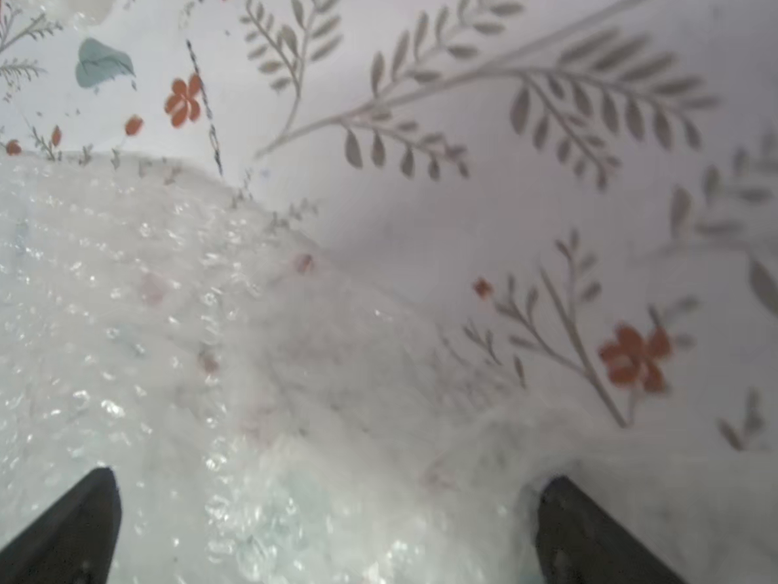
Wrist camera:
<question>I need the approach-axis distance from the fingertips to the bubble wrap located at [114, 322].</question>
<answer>Approx. 7 cm</answer>
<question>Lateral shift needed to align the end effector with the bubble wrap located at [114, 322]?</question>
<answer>8 cm to the left</answer>
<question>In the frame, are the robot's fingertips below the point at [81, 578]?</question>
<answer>No</answer>
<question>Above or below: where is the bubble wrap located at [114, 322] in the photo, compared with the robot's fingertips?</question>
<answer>Above</answer>
